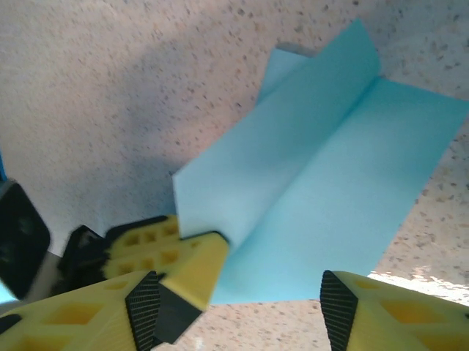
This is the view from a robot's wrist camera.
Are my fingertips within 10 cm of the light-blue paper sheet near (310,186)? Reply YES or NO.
YES
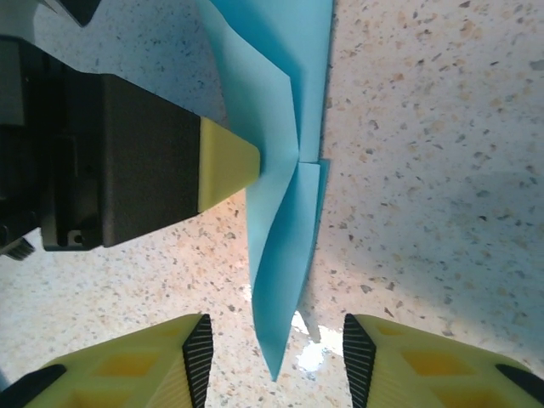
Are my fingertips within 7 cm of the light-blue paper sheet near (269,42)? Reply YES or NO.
NO
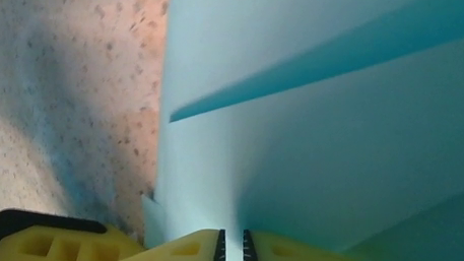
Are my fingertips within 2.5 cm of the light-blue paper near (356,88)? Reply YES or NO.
NO
